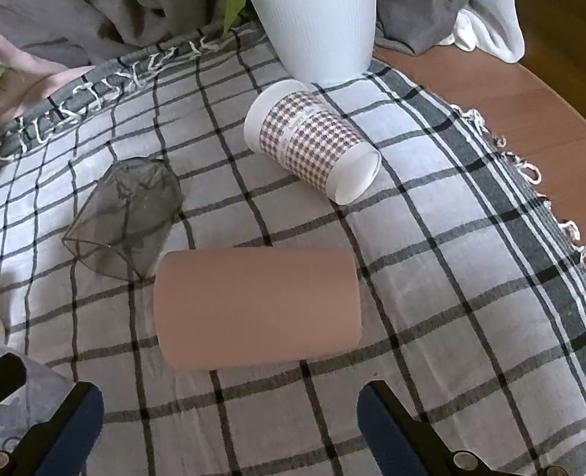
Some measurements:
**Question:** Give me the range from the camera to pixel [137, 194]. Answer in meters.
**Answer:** 0.260

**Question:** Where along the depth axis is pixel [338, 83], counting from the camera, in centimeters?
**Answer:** 38.7

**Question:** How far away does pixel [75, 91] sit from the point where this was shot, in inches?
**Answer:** 17.2

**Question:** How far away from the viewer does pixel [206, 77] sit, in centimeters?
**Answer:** 44.5

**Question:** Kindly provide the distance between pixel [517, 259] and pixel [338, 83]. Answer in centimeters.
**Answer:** 26.3

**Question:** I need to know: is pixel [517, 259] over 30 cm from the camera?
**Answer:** No

